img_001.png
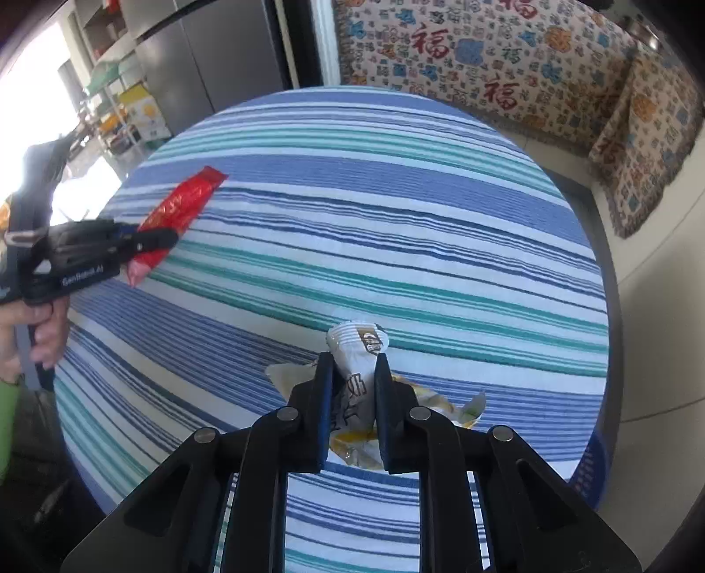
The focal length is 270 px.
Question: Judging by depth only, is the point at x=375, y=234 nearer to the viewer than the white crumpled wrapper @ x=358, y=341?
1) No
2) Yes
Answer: 1

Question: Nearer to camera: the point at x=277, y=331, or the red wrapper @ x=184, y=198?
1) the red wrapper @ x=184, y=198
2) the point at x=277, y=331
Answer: 2

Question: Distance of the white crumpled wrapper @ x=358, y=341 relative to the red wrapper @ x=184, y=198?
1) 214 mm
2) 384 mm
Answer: 1

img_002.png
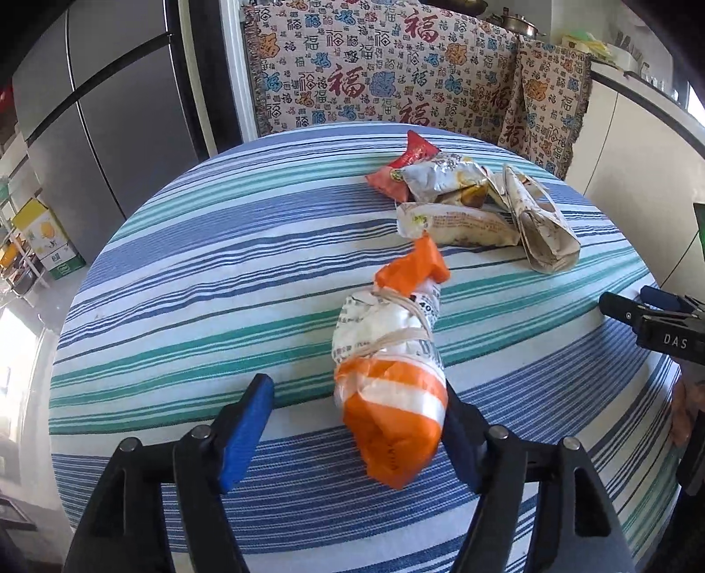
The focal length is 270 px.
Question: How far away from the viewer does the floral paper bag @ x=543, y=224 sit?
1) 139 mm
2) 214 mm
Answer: 1

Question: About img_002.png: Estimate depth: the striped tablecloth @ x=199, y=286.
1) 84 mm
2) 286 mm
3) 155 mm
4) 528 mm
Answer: 3

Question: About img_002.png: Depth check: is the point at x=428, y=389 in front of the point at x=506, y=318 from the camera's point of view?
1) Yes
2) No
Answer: 1

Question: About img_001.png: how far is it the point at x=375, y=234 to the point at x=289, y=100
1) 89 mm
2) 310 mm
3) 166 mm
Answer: 2

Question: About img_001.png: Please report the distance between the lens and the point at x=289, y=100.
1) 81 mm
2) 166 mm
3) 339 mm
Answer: 3

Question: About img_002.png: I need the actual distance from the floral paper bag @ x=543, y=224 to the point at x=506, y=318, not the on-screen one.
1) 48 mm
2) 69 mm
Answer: 2

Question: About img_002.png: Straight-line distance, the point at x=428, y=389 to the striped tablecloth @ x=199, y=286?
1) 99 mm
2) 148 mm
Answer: 2

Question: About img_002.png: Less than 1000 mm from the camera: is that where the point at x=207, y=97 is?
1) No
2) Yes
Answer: 2

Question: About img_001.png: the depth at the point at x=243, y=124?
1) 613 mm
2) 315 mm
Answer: 2

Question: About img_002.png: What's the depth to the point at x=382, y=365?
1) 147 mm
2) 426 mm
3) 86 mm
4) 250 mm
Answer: 3

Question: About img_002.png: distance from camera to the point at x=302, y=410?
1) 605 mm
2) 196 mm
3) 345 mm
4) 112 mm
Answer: 4

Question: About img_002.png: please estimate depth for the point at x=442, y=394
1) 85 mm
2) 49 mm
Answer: 1

